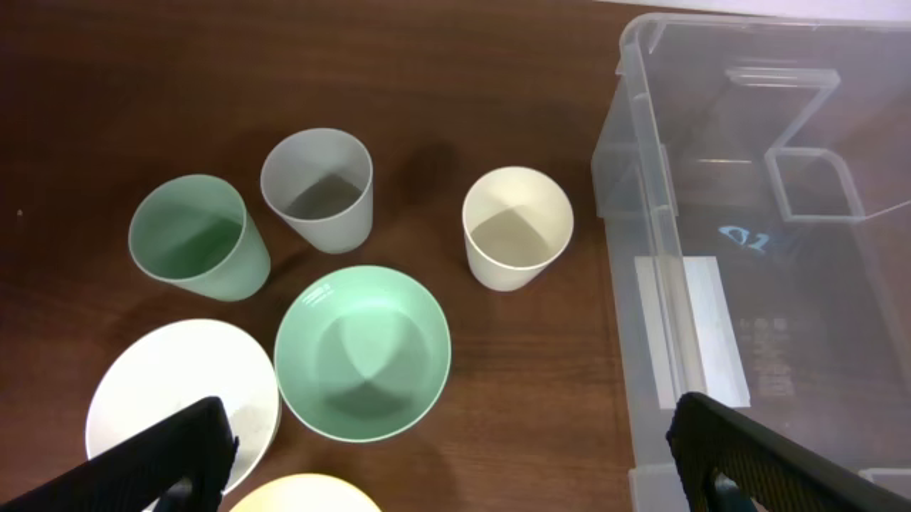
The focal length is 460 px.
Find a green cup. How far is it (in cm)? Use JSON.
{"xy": [197, 248], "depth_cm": 36.3}
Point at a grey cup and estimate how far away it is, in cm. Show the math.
Pixel: (318, 168)
Edge pixels: (316, 128), (316, 248)
Size in pixels = 248 - 128 = 120 px
Real size ~ 9.0 cm
Distance = focal length * real size / size in pixels = 460 * 9.0 / 120 = 34.5 cm
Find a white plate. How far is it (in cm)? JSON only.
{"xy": [197, 360], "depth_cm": 33.3}
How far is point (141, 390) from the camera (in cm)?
31.6
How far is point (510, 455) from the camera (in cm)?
33.6
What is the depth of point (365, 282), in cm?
34.8
